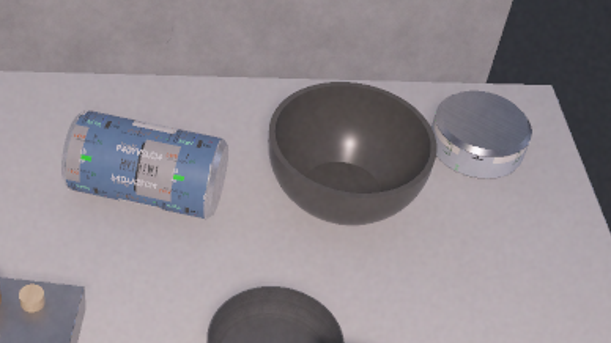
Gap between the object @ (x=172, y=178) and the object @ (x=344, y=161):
3.2 centimetres
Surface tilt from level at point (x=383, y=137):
61 degrees
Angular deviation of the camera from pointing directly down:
45 degrees
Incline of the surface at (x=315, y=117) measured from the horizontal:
71 degrees
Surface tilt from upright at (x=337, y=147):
45 degrees
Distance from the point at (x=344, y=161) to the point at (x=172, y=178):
17.0 centimetres
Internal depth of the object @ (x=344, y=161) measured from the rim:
6.1 centimetres
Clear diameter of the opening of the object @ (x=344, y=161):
12.5 centimetres
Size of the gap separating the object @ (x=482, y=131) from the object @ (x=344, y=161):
3.7 centimetres
